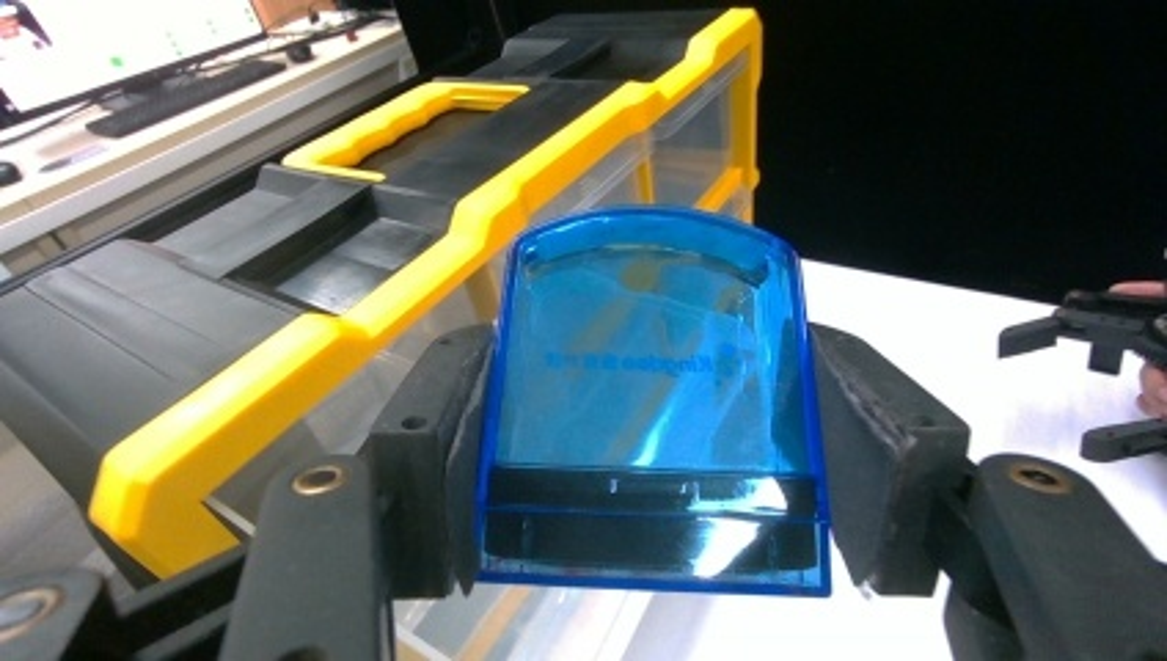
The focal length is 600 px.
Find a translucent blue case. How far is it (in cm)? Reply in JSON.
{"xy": [653, 488], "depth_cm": 8.1}
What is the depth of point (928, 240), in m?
0.839
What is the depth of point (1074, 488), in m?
0.064
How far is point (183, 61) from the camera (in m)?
1.439
